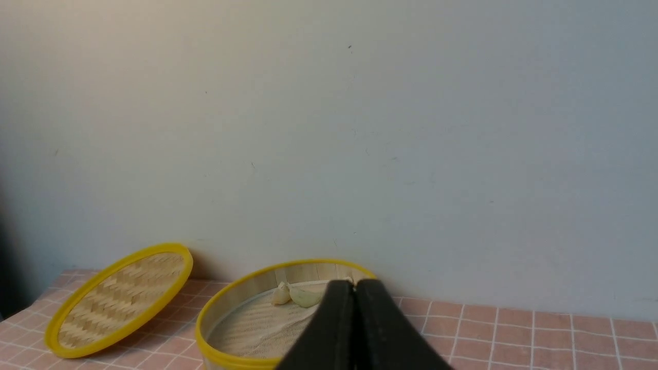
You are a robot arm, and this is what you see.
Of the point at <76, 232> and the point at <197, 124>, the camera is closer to the point at <197, 124>.
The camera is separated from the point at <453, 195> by 66.7 centimeters.
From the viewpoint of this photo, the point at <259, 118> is 74.7 centimeters away.
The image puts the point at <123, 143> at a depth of 88.4 centimeters.
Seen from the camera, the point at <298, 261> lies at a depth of 78.4 centimeters.
